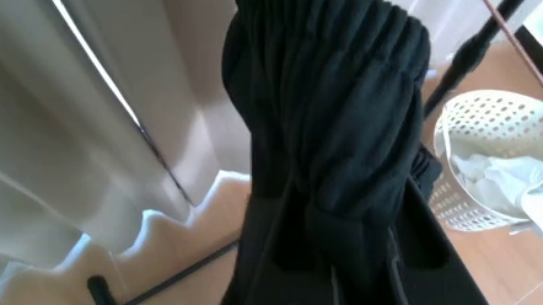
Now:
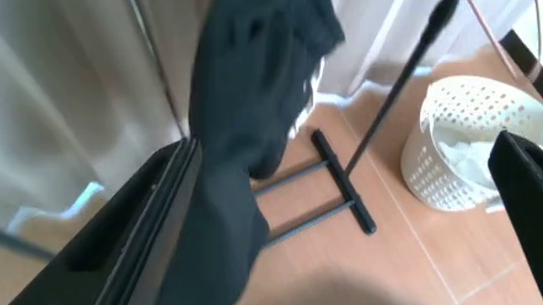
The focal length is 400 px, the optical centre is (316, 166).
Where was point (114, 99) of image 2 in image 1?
[94, 153]
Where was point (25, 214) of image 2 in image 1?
[14, 269]
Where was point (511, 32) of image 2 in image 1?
[523, 27]
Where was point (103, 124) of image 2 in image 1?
[86, 185]
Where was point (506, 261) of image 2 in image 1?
[532, 280]
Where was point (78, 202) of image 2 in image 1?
[70, 253]
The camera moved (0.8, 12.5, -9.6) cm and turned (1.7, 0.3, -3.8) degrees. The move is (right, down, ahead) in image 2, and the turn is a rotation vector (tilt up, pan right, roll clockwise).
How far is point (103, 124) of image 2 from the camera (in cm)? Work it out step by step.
Match in image 1: (86, 185)
Lens distortion: small
Corrected for the turn = (86, 185) rotated by (-1.7, -0.3, 3.8) degrees = (82, 182)
Shift in y = 182 - 124 = 58 px
Pixels from centre = 182 - 166 = 16 px
Depth = (focal length * move down - pixels from centre * move ahead) / shift = (400 * 12.5 - 16 * (-9.6)) / 58 = (5000 - (-153.6)) / 58 = 5153.6 / 58 = 88.9 cm
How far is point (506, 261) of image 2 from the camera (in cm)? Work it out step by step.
Match in image 1: (532, 280)
Lens distortion: small
Corrected for the turn = (532, 280) rotated by (-1.7, -0.3, 3.8) degrees = (523, 307)
Shift in y = 307 - 261 = 46 px
Pixels from centre = 307 - 166 = 141 px
Depth = (focal length * move down - pixels from centre * move ahead) / shift = (400 * 12.5 - 141 * (-9.6)) / 46 = (5000 - (-1353.6)) / 46 = 6353.6 / 46 = 138.1 cm
